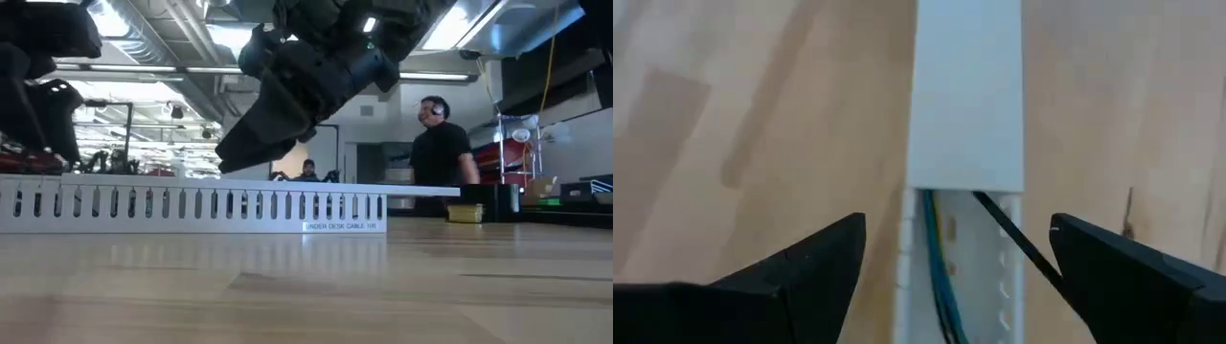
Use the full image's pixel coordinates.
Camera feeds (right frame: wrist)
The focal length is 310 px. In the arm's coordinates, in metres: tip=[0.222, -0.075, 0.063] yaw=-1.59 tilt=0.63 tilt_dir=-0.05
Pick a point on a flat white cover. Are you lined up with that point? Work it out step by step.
Flat white cover: at (967, 95)
Where the gripper would land, going straight down: (938, 242)
Error right in the image ≈ 0.011 m
Error up in the image ≈ 0.061 m
Image right, in the arm's axes = (cos(yaw), sin(yaw)) = (cos(-1.59), sin(-1.59)) = (-0.019, -1.000)
Image up, in the arm's axes = (-sin(yaw), cos(yaw)) = (1.000, -0.019)
Move = error right × image right + error up × image up = 0.011 × (-0.019, -1.000) + 0.061 × (1.000, -0.019) = (0.061, -0.012) m
Target = tip + move = (0.222, -0.075) + (0.061, -0.012) = (0.283, -0.087) m
Distance to move = √(0.061² + (-0.012)²) = 0.062 m
Lined up (within 0.02 m)? 0.062 ≥ 0.02, so no
